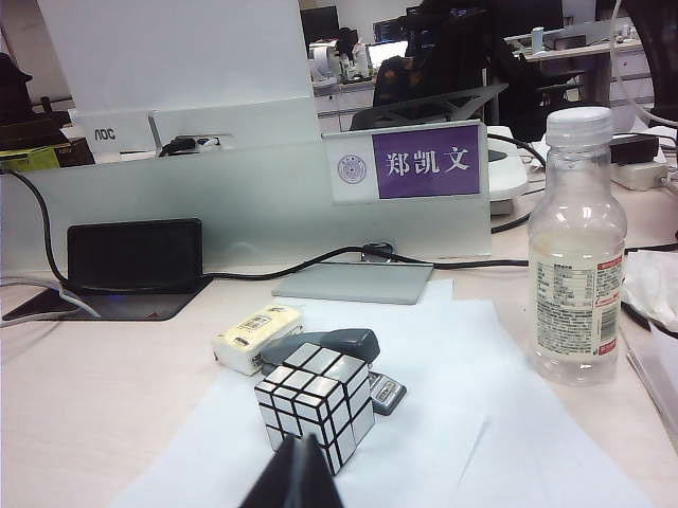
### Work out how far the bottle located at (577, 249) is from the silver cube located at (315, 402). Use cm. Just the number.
20.6

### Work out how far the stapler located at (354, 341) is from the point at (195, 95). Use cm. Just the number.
57.6

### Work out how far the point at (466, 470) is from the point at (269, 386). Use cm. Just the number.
14.1

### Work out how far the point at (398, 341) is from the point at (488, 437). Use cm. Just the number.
14.0

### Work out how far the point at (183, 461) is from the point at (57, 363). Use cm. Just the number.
24.8

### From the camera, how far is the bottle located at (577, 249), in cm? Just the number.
33.3

